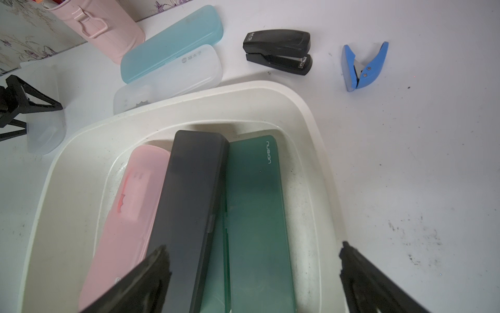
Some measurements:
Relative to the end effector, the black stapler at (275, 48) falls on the right.
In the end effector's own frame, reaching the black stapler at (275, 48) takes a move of 3.2 cm right, 10.3 cm up and 22.1 cm forward.
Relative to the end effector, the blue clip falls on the right.
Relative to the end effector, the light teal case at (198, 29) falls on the left.
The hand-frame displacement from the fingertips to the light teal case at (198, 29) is 10.1 cm left, 13.8 cm up and 32.9 cm forward.
